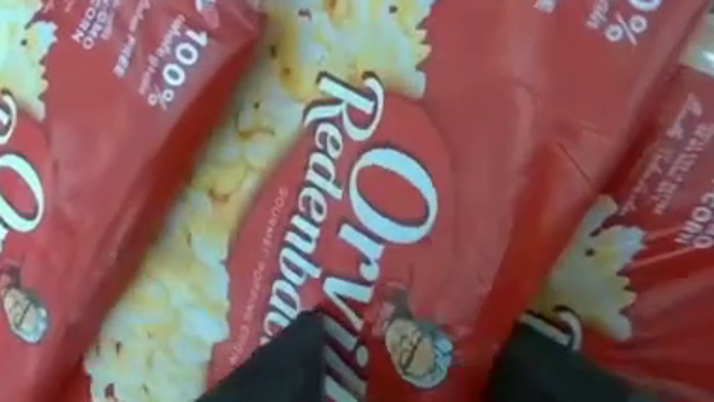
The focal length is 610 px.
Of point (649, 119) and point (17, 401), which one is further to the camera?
point (17, 401)

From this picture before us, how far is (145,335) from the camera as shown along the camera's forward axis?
11.0 centimetres

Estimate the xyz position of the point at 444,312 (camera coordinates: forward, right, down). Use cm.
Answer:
(8.9, 1.3, 1.6)

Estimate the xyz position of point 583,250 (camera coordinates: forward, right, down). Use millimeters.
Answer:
(94, 35, 8)

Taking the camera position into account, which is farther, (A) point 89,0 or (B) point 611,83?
(A) point 89,0

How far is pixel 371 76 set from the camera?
0.309ft

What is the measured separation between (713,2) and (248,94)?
0.229ft

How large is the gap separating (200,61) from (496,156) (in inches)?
1.93

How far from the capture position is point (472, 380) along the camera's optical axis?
0.289 feet

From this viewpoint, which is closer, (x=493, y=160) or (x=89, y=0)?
(x=493, y=160)

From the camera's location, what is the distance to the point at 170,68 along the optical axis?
0.100m

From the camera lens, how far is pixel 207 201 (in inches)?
4.15

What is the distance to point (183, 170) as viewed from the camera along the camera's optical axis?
0.104 metres

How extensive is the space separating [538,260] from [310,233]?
0.035m

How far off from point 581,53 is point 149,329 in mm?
86

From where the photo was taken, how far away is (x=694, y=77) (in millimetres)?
91

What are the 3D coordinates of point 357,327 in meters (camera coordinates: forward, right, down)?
(0.094, 0.000, 0.020)

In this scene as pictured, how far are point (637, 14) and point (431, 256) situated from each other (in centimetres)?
4.4

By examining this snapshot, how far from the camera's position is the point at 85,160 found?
0.349 feet

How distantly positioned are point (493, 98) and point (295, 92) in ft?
0.103

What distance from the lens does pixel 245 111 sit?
103mm
